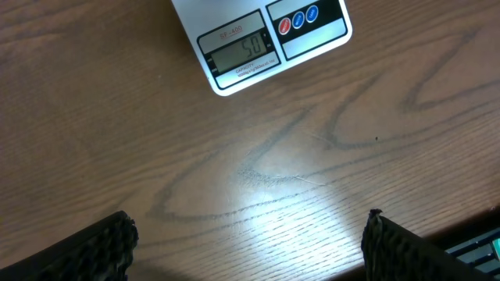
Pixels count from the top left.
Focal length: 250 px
How far is it from the fingertips to the white digital kitchen scale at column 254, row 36? I need it in inches. Just the number.
8.0
How far should the end effector advance along its axis to be level with the display? I need it in inches. Just the number.
7.5
To get the tool pointing straight at the display, which way do I go and by how much? I need it in inches.
0.2 to the left, then 1.7 up
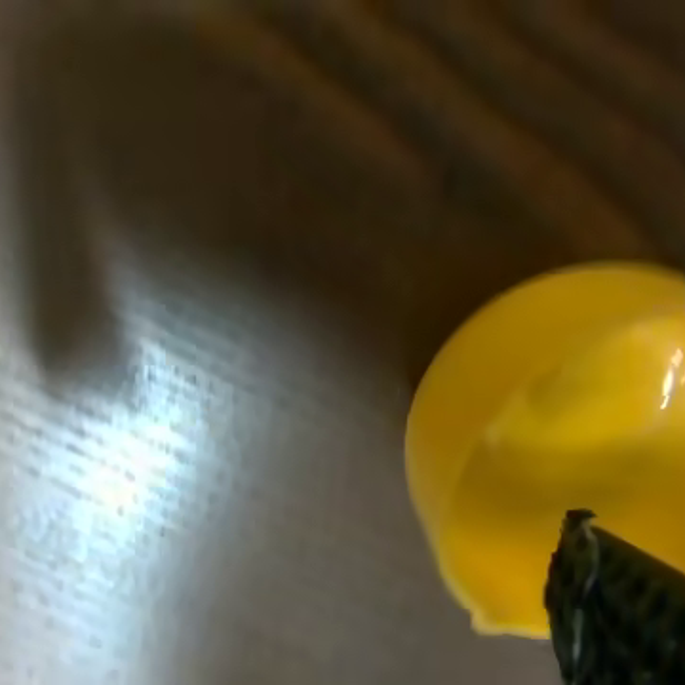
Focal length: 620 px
How far is it from the fingertips to the yellow scoop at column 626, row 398? I need it in inches. Just the number.
2.9
